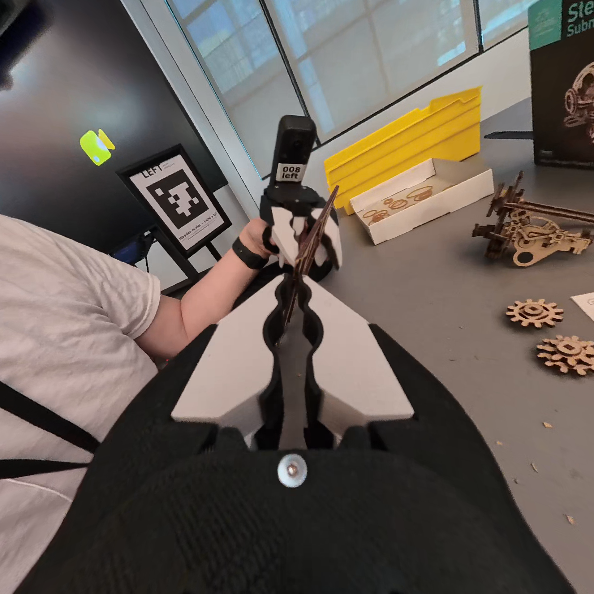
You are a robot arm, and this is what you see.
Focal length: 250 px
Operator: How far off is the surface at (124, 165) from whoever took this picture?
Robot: around 1.35m
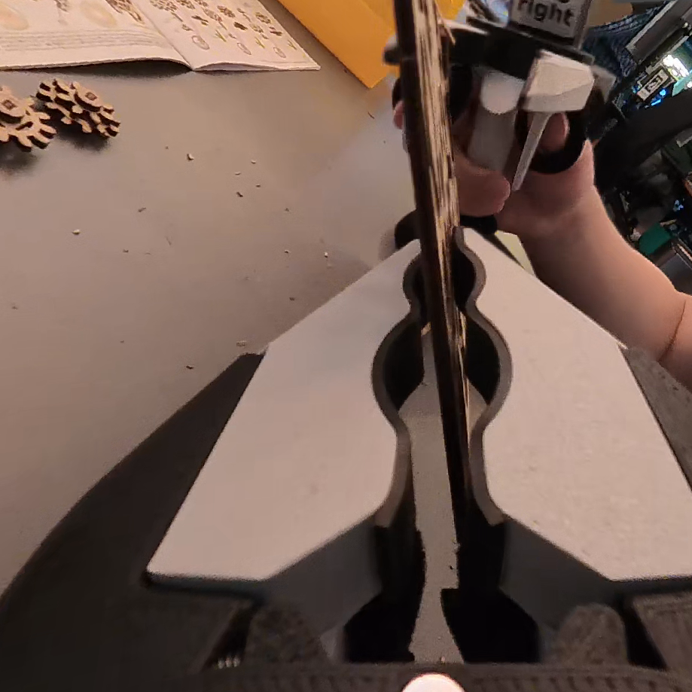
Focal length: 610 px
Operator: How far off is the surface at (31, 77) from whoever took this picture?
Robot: around 0.25m
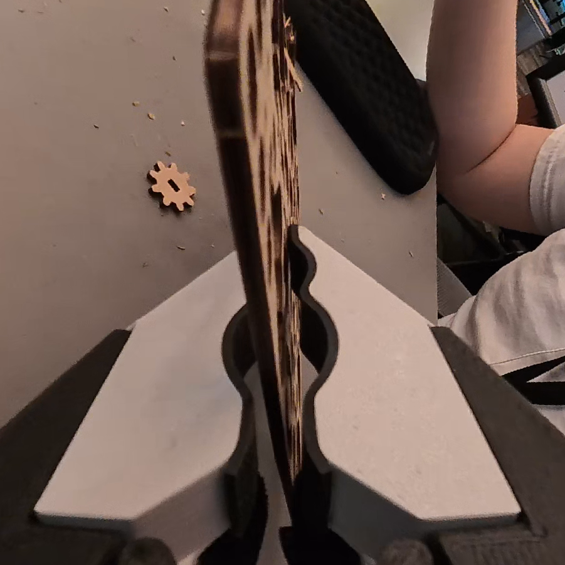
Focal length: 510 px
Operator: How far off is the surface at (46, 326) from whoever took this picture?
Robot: around 0.16m
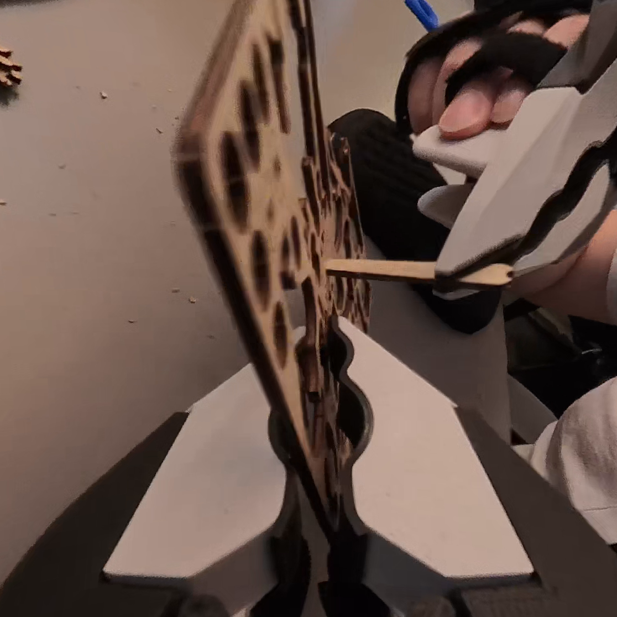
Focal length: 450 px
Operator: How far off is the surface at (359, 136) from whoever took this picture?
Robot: around 0.33m
